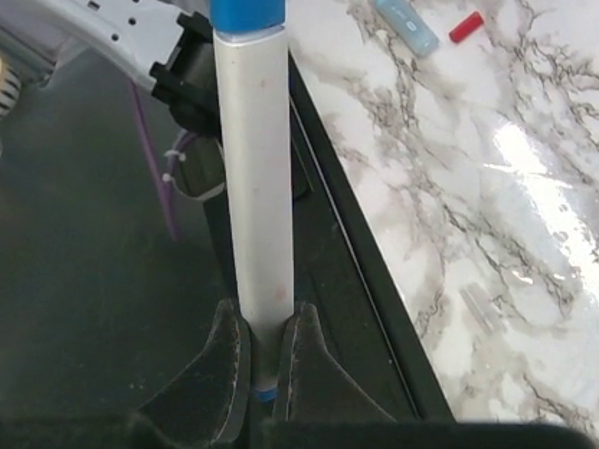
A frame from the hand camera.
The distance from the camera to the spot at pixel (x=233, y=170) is 4 inches.
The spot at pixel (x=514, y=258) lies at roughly 17 inches from the camera.
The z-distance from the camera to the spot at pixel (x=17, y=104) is 30 inches.
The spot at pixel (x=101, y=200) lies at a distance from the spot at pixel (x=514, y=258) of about 18 inches.
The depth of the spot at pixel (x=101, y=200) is 26 inches.
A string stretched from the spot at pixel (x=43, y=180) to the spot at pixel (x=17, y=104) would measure 6 inches.
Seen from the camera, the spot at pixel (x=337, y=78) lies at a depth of 22 inches.
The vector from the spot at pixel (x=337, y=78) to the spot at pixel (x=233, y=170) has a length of 19 inches.
